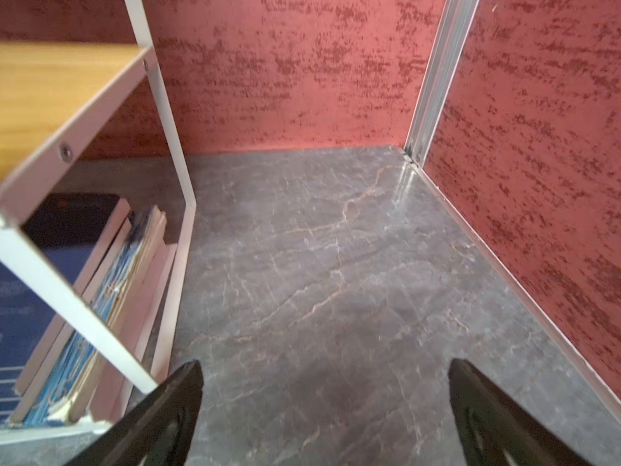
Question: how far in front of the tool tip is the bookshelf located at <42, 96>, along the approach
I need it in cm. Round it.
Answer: 8cm

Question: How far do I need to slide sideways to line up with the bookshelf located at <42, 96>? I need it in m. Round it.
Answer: left: 0.14m

